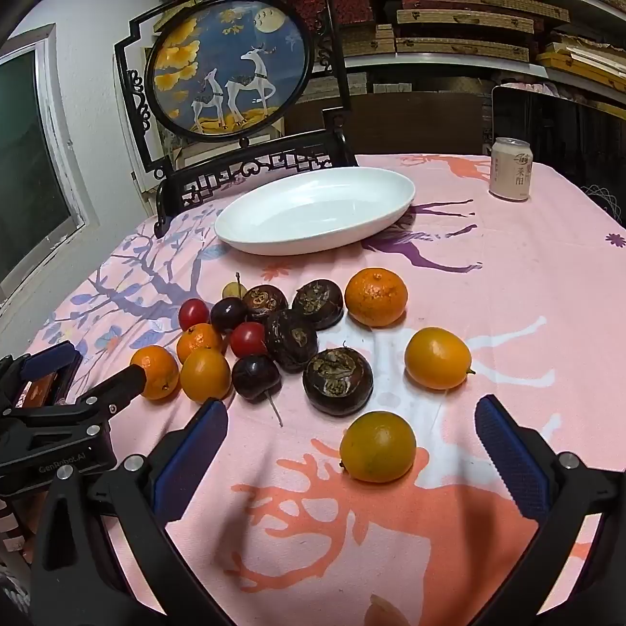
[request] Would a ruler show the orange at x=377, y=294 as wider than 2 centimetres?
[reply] yes
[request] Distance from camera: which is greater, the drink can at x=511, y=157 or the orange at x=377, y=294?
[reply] the drink can
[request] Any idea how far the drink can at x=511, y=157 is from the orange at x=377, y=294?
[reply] 315 millimetres
